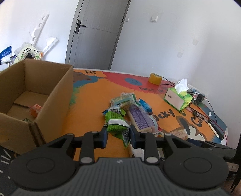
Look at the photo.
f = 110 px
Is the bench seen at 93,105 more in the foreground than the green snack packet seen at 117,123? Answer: nope
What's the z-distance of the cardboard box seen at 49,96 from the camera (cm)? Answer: about 12.3 centimeters
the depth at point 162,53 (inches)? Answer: about 40.1 inches
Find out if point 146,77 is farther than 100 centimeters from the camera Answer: nope
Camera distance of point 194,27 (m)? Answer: about 0.651 meters
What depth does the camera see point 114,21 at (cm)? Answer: about 158.6 centimeters
